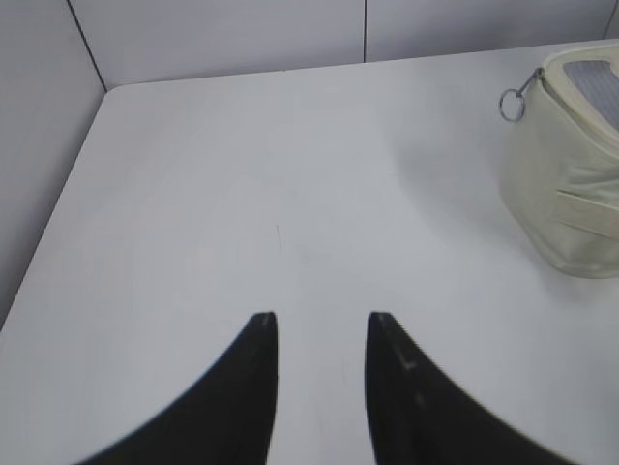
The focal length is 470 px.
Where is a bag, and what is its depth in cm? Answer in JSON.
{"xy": [571, 185], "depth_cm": 36.8}
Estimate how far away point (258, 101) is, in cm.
65.3
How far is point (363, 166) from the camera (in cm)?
54.6
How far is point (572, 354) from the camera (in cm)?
37.6
